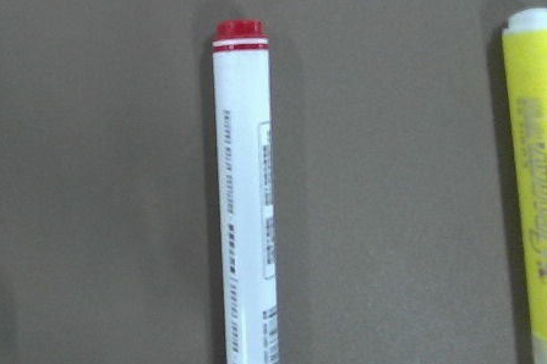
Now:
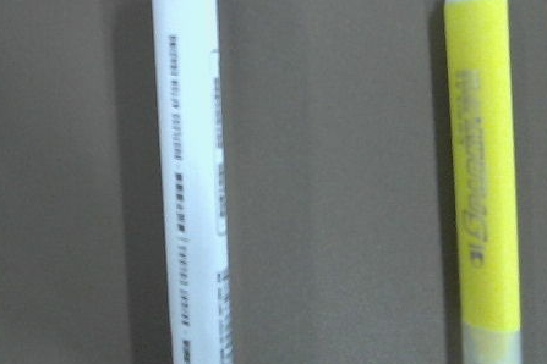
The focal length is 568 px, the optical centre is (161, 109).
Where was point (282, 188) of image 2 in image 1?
[352, 215]
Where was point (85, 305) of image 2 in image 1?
[173, 330]
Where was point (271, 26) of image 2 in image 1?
[335, 63]
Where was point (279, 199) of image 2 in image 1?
[350, 225]
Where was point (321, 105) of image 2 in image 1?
[386, 135]
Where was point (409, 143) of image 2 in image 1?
[473, 167]
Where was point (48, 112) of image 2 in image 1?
[132, 154]
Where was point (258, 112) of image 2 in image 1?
[327, 145]
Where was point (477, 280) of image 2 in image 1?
[546, 296]
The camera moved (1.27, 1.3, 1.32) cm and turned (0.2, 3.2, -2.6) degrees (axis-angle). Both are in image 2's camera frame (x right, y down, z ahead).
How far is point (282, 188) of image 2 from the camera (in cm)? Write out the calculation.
Same point in image 1: (352, 215)
Lens distortion: small
Without the rotation = (352, 215) rotated by (-0.2, -3.2, 2.6) degrees = (313, 223)
Parallax in y = 223 - 188 = 35 px
Pixels from centre = 223 - 109 = 114 px
Depth = (focal length × move down - pixels from centre × move ahead) / parallax = (568 × 1.3 - 114 × 1.32) / 35 = (738.4 - 150.48) / 35 = 587.92 / 35 = 16.8 cm
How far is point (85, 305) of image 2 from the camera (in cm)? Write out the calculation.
Same point in image 1: (173, 330)
Lens distortion: small
Without the rotation = (173, 330) rotated by (-0.2, -3.2, 2.6) degrees = (131, 332)
Parallax in x = 131 - 85 = 46 px
Pixels from centre = 131 - 161 = -30 px
Depth = (focal length × move right - pixels from centre × move ahead) / parallax = (568 × 1.27 - (-30) × 1.32) / 46 = (721.36 - (-39.6)) / 46 = 760.96 / 46 = 16.5 cm
